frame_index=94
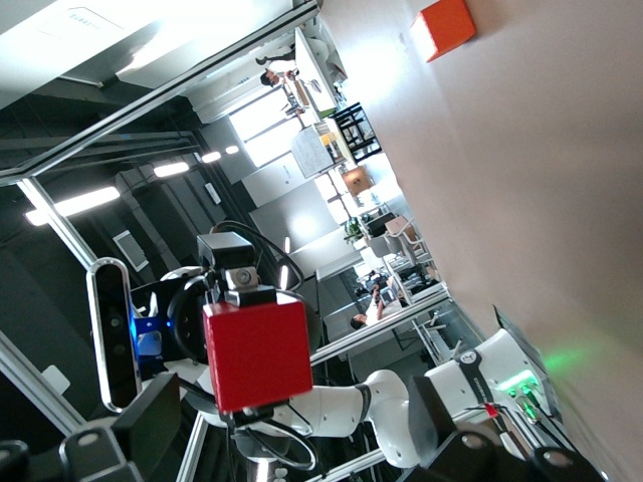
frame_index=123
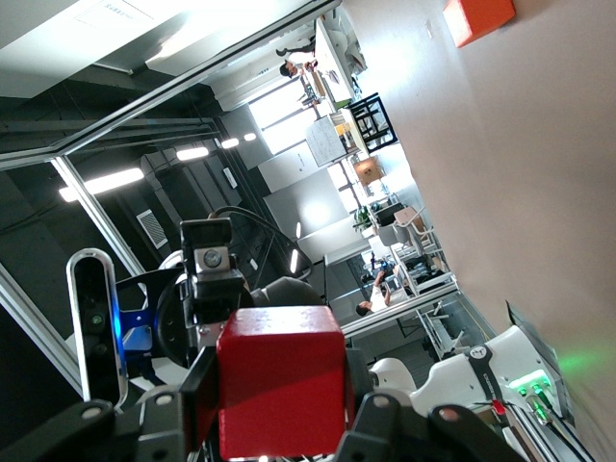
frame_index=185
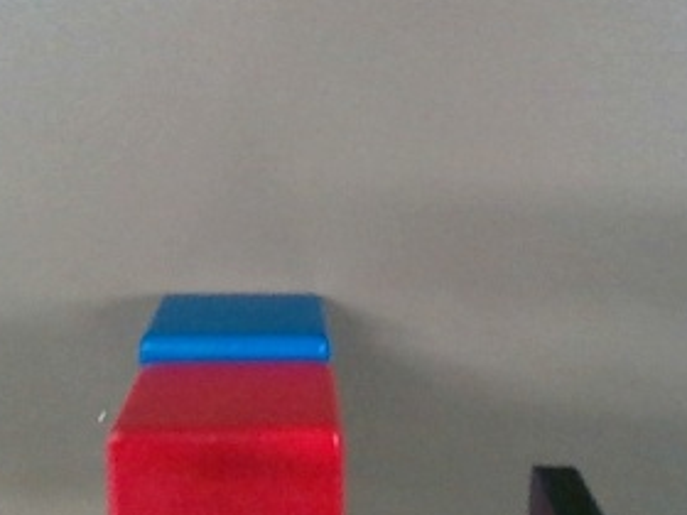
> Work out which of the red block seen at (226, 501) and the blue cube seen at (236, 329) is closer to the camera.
the red block
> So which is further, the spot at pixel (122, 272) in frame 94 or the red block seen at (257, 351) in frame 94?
the spot at pixel (122, 272) in frame 94
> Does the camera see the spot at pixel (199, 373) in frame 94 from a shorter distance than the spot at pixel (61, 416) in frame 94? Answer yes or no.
yes
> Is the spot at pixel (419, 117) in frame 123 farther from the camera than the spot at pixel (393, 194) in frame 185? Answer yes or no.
yes
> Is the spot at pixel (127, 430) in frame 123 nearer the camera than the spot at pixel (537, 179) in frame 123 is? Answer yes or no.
yes
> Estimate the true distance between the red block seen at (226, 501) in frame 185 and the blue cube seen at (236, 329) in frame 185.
about 6.1 centimeters
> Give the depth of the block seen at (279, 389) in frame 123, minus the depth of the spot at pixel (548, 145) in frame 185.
-15.2 centimeters
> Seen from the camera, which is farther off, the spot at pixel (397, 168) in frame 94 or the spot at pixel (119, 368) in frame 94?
the spot at pixel (397, 168) in frame 94
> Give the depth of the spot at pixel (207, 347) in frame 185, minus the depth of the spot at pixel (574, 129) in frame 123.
-13.2 centimeters
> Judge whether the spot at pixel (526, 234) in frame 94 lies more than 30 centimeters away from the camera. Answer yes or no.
yes
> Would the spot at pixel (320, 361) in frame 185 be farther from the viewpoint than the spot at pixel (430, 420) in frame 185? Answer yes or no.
no
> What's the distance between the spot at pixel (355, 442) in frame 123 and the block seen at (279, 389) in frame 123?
about 5.9 centimeters
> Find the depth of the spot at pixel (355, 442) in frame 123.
about 9.0 centimeters
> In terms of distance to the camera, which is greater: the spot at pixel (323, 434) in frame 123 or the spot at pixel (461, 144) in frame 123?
the spot at pixel (461, 144) in frame 123
